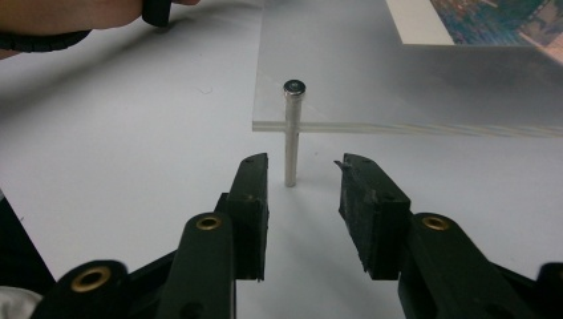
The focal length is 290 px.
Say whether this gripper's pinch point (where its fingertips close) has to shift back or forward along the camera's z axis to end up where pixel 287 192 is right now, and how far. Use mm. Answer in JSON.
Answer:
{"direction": "forward", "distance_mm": 44}

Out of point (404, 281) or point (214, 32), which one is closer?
point (404, 281)

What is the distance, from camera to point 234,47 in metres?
0.252

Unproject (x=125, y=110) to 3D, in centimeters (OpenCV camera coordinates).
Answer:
(-12.1, -3.8, 22.4)

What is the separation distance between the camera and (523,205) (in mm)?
133

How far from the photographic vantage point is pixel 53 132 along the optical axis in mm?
224

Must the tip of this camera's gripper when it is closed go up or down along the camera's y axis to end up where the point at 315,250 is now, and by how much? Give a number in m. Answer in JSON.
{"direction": "down", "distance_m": 0.034}

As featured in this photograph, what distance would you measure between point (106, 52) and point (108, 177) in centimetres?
16.8

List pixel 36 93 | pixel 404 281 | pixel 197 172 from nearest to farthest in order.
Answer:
1. pixel 404 281
2. pixel 197 172
3. pixel 36 93

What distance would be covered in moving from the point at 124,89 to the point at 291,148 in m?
0.191

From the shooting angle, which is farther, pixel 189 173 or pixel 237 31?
pixel 237 31

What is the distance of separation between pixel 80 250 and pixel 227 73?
0.155 metres

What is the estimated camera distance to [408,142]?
0.163 metres

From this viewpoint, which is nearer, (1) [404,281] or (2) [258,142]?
(1) [404,281]

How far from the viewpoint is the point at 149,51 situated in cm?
27.3

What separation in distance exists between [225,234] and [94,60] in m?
0.297

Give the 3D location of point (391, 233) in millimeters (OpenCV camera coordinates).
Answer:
(28, 19, 74)

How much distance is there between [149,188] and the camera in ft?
0.572

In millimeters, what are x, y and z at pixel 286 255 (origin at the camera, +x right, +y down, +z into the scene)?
(3, 45, 136)

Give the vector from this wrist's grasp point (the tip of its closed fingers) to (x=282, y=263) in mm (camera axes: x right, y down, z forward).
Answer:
(-8, 40, 22)

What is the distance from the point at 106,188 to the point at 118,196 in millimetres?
13

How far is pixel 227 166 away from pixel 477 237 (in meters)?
0.132

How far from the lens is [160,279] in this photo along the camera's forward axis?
0.066 meters

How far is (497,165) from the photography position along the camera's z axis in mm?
146

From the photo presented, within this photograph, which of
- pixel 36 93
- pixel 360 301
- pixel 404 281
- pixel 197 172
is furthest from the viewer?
pixel 36 93

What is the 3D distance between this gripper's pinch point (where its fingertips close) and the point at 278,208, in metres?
0.044

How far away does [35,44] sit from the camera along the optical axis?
0.223 m
